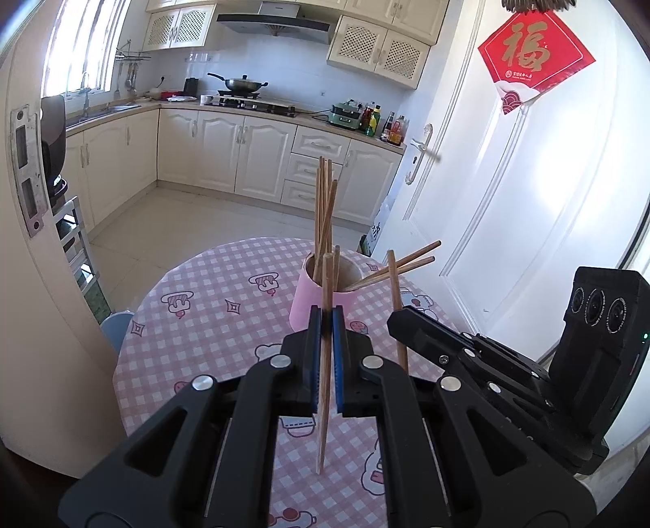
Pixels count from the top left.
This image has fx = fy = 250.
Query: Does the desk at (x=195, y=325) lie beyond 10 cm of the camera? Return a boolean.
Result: true
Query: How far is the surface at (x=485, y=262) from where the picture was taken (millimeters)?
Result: 513 mm
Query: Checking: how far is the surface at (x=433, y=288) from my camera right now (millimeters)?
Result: 679 mm
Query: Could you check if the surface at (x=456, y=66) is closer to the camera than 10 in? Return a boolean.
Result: false
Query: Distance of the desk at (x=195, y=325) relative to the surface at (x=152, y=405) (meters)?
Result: 0.135 m
